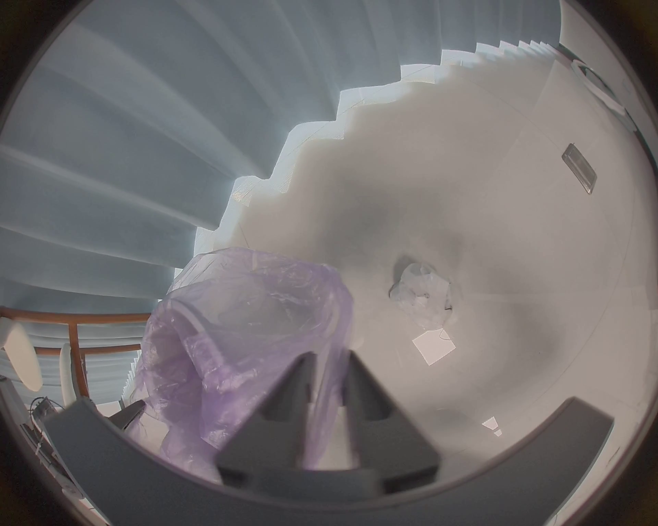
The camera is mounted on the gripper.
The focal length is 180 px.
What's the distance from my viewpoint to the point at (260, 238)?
About 41.7 centimetres
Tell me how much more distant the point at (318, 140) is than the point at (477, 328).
About 17.5 centimetres
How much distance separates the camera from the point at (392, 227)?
About 30.8 centimetres
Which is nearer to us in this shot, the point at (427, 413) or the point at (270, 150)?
The point at (427, 413)
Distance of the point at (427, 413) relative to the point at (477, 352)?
About 14.1 centimetres
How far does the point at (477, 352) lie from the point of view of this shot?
About 22.0 centimetres
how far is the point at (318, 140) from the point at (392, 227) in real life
About 30.2 centimetres
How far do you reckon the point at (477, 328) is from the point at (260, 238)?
About 48.7 centimetres
